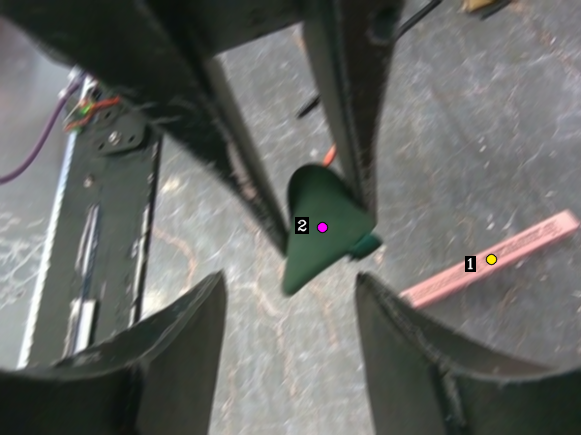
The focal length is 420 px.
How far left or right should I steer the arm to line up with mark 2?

Right 0.010 metres

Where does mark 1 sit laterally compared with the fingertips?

Right 0.123 metres

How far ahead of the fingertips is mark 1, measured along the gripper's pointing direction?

0.069 metres

